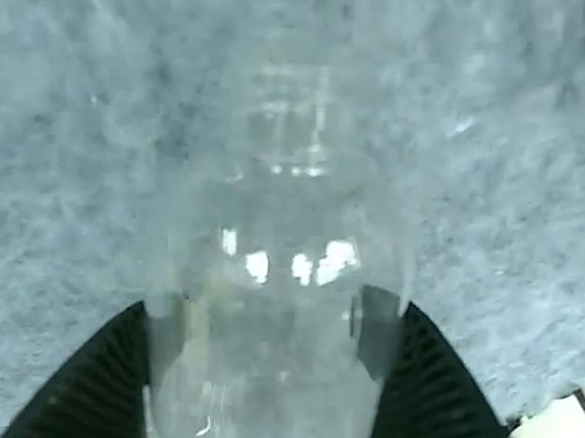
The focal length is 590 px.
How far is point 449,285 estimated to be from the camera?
0.169m

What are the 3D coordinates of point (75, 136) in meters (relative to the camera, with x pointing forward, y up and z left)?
(0.108, 0.015, 0.040)

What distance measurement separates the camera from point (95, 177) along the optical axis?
116mm

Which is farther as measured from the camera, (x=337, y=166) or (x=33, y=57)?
(x=337, y=166)

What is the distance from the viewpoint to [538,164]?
0.462ft

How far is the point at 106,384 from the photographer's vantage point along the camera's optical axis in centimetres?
9.3

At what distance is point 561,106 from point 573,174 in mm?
24

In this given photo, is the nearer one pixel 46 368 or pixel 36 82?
pixel 36 82

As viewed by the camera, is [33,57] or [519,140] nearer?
[33,57]

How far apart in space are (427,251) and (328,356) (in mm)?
49

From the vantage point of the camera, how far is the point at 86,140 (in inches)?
4.30

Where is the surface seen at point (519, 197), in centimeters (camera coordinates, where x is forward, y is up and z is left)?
(14.8, 0.5, -5.6)

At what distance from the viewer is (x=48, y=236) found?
0.407ft

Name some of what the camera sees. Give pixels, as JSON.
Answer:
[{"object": "clear bottle", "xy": [287, 194]}]

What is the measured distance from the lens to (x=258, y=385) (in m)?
0.121

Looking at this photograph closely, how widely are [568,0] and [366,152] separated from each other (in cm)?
4.7

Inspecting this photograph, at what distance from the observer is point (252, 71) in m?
0.106

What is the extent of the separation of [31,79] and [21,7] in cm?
1.3
